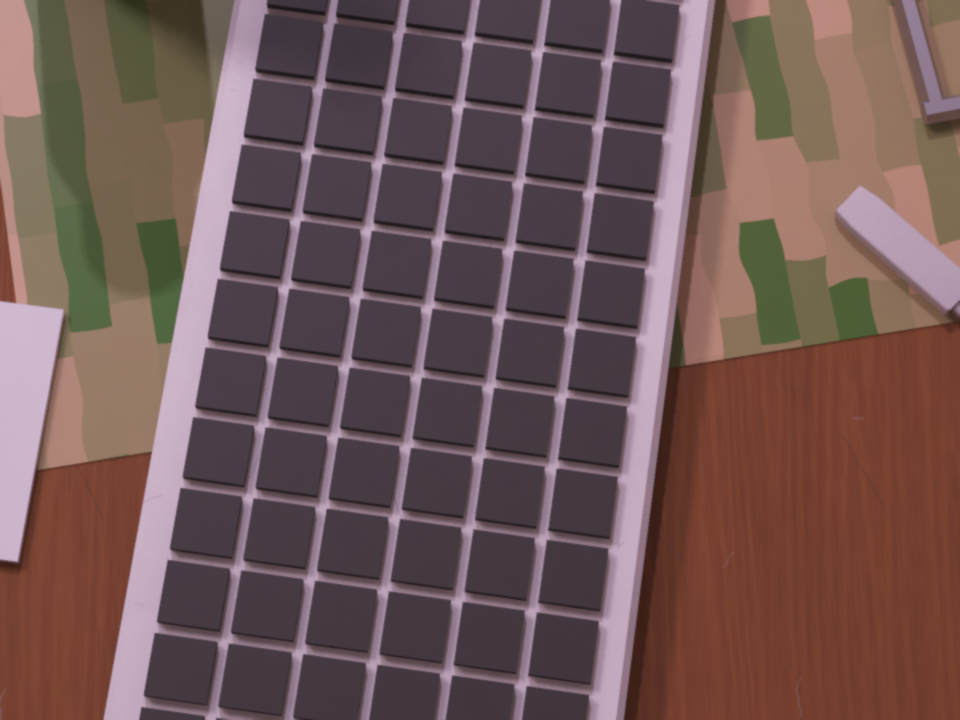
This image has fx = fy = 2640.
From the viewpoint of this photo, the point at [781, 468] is 69.9 cm away.
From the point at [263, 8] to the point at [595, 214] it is 10.8 cm.
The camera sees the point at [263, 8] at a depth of 71.8 cm.
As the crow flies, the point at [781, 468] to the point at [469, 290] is 9.5 cm.
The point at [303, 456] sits 68.0 cm from the camera.
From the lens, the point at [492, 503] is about 67.7 cm away.
